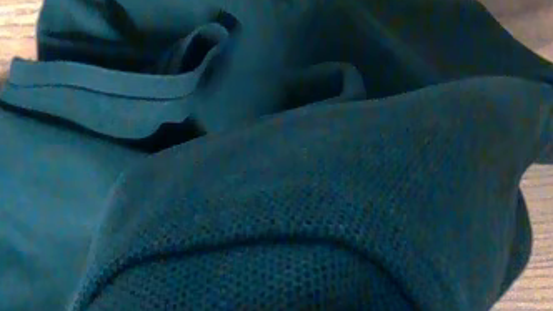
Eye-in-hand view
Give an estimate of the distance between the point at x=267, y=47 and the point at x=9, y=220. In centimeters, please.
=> approx. 17.9 centimeters
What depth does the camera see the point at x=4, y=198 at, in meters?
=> approx. 0.303 meters
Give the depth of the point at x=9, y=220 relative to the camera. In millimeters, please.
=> approx. 306 millimeters
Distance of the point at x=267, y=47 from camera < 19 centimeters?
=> no
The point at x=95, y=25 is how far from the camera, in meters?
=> approx. 0.299 meters
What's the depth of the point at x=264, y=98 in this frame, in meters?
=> approx. 0.285 meters
